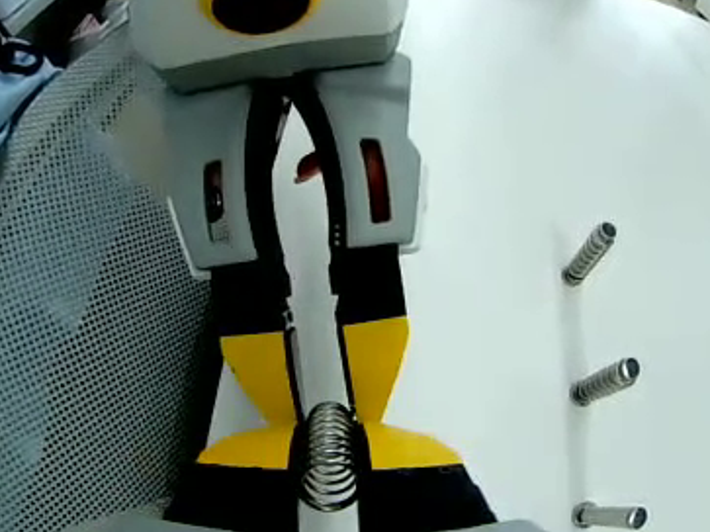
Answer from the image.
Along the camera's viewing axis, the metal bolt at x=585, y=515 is 16 cm out.
